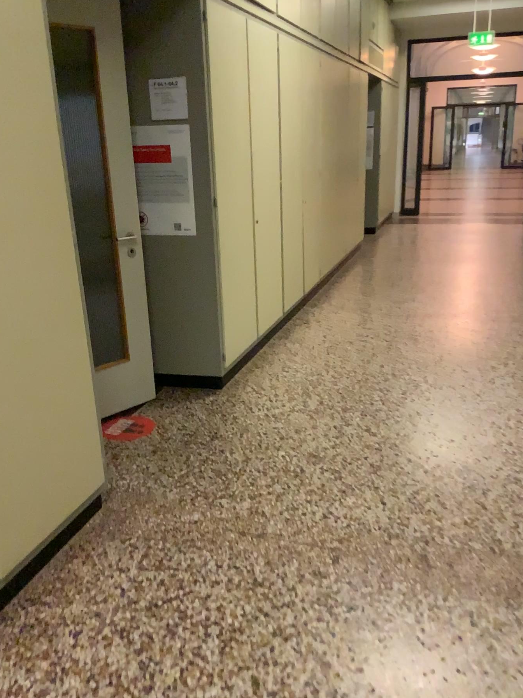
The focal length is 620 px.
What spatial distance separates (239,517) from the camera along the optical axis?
2548mm

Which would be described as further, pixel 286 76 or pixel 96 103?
pixel 286 76

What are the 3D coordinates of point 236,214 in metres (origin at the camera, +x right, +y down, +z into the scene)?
(-0.15, -0.81, 3.71)

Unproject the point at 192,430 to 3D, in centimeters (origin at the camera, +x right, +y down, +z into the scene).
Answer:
(-37, 43, 331)

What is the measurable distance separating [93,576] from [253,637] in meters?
0.64

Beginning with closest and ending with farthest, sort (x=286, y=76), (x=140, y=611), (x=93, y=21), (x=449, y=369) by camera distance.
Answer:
1. (x=140, y=611)
2. (x=93, y=21)
3. (x=449, y=369)
4. (x=286, y=76)

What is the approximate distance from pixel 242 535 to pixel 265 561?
0.61ft

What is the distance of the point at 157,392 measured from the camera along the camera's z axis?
12.4 feet

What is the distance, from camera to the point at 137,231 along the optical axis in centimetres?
337

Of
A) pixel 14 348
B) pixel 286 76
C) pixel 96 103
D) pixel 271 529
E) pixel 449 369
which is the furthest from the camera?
pixel 286 76

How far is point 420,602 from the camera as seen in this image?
6.81 ft

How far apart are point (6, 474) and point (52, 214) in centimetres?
87

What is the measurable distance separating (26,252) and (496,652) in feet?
6.19

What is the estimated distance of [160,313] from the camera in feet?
12.2

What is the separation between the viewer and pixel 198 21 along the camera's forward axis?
318 cm

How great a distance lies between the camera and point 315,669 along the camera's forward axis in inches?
72.0

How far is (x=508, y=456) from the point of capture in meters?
2.95

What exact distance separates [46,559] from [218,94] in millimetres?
2505

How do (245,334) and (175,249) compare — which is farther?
(245,334)

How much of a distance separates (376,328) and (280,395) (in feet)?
4.84

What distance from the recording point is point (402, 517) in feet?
8.26

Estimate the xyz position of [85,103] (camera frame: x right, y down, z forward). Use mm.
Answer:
(-999, -1388, 3462)

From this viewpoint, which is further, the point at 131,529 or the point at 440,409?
the point at 440,409
